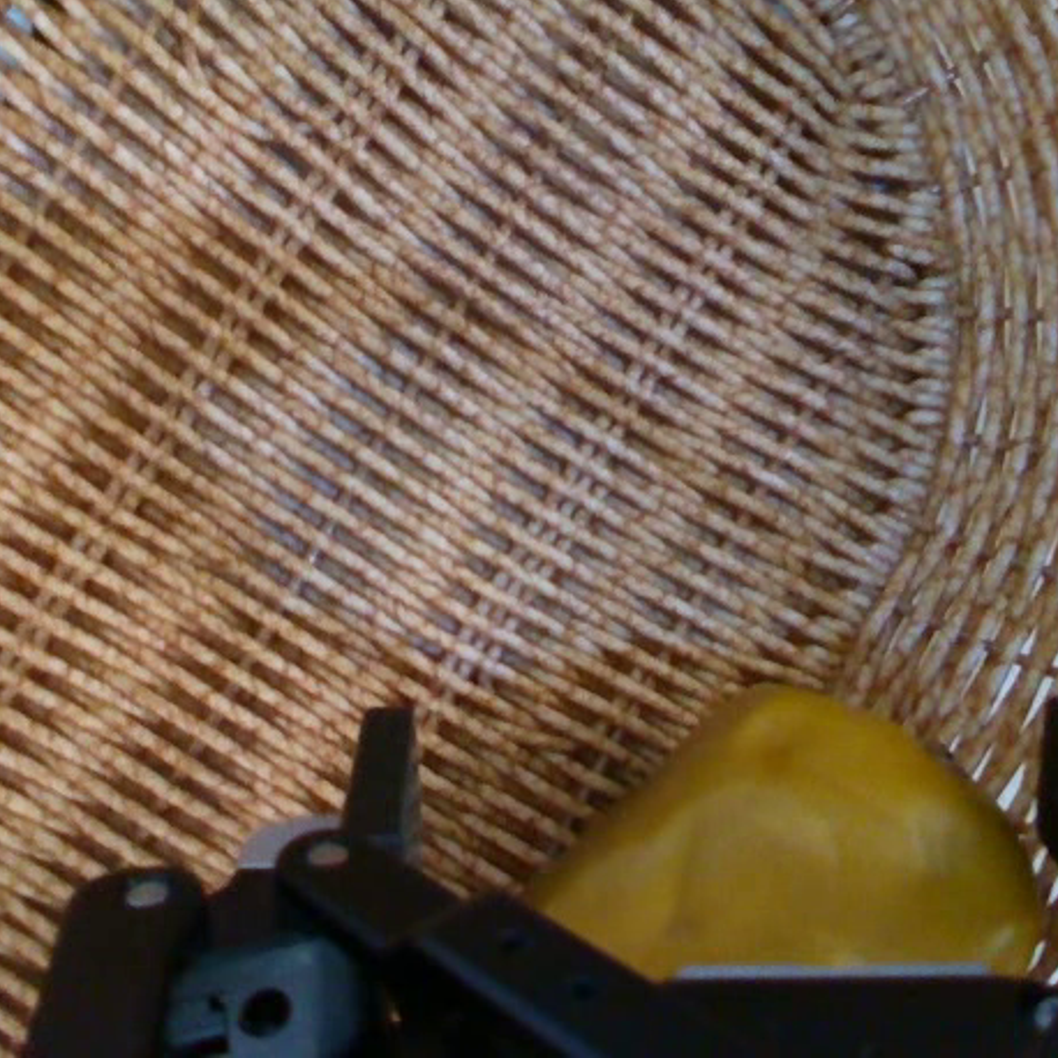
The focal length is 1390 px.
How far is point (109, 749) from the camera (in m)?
0.212
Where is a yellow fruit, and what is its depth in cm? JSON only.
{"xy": [795, 853], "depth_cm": 17.4}
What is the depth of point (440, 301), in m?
0.225
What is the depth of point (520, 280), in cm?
22.6
